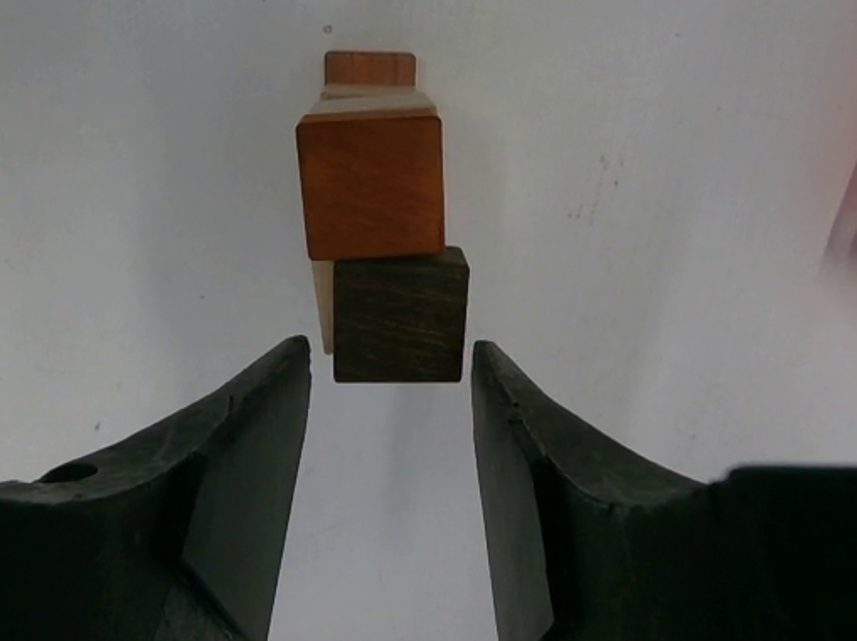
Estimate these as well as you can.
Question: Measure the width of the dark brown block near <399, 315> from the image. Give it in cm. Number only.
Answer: 2.9

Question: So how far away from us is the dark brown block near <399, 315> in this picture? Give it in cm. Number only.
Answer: 14.6

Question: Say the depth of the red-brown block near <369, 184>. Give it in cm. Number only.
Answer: 13.7

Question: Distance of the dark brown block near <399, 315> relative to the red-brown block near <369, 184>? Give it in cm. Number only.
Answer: 3.0

